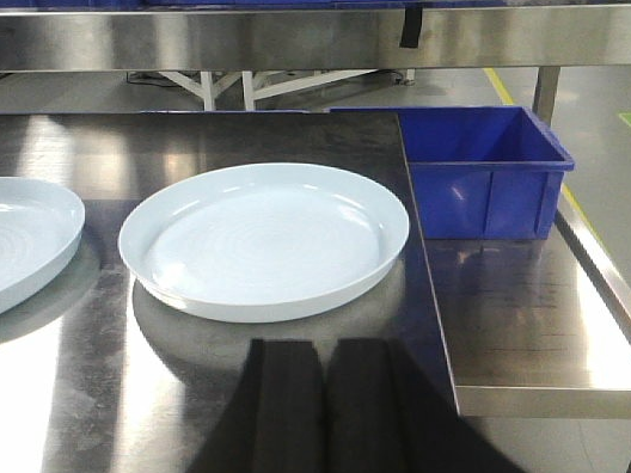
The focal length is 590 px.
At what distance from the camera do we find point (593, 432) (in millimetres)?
1220

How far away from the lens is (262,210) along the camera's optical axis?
433mm

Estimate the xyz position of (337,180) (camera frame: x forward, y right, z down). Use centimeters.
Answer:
(44.5, 1.7, -4.2)

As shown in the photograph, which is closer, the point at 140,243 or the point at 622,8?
the point at 140,243

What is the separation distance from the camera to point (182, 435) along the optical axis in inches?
10.32

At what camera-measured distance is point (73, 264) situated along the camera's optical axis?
38.5 cm

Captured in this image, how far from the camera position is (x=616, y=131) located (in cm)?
225.9

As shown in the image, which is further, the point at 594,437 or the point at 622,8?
the point at 594,437

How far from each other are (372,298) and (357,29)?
1.108 ft

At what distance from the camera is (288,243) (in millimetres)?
395

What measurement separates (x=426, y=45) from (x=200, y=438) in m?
0.449

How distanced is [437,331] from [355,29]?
1.202 feet

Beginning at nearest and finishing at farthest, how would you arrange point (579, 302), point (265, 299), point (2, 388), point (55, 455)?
point (55, 455)
point (2, 388)
point (265, 299)
point (579, 302)

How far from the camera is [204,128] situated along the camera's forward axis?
0.596m

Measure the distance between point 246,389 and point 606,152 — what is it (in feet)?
7.562

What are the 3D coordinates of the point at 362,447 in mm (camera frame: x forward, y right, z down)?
(85, 7, 30)

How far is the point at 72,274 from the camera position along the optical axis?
1.231ft

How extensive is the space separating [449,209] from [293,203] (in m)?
0.775

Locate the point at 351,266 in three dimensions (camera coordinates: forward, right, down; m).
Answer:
(0.368, 0.023, 0.019)

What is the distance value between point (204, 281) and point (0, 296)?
111mm

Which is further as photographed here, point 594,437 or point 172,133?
point 594,437

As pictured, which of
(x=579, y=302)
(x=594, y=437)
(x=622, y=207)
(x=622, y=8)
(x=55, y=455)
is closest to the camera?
(x=55, y=455)

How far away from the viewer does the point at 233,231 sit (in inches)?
16.17
